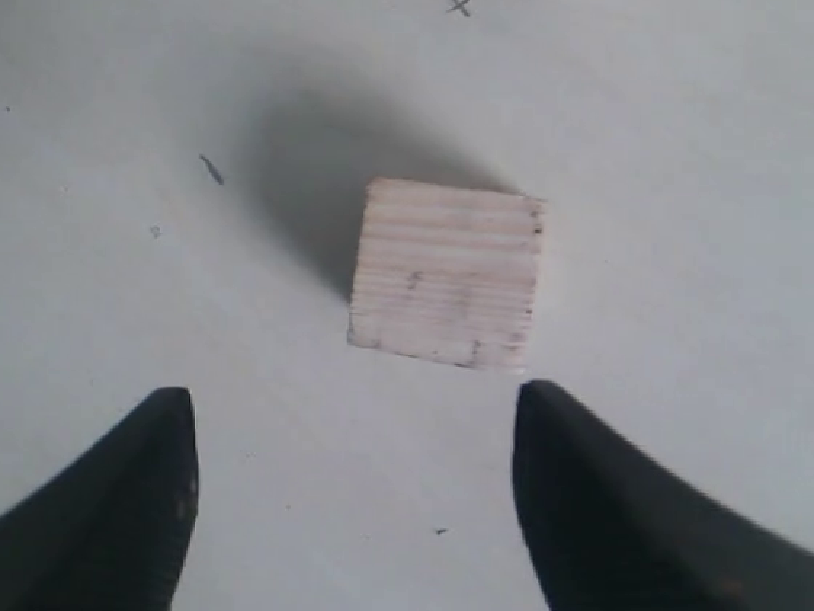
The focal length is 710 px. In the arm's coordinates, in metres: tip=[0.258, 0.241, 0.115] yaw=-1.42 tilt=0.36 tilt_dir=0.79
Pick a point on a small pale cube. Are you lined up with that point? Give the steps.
Small pale cube: pixel (444, 288)
Going straight down, the gripper lands at: (412, 337)
Offset right in the picture ≈ 0.008 m
Offset up in the picture ≈ 0.015 m
Picture right, in the arm's axes = (cos(yaw), sin(yaw)) = (cos(-1.42), sin(-1.42)) = (0.150, -0.989)
Picture up, in the arm's axes = (-sin(yaw), cos(yaw)) = (0.989, 0.150)
Move = offset right × picture right + offset up × picture up = 0.008 × (0.150, -0.989) + 0.015 × (0.989, 0.150) = (0.016, -0.006) m
Target = tip + move = (0.258, 0.241) + (0.016, -0.006) = (0.274, 0.235) m
Distance to move = √(0.016² + (-0.006)²) = 0.017 m
Lined up (within 0.02 m)? 0.017 < 0.02, so yes
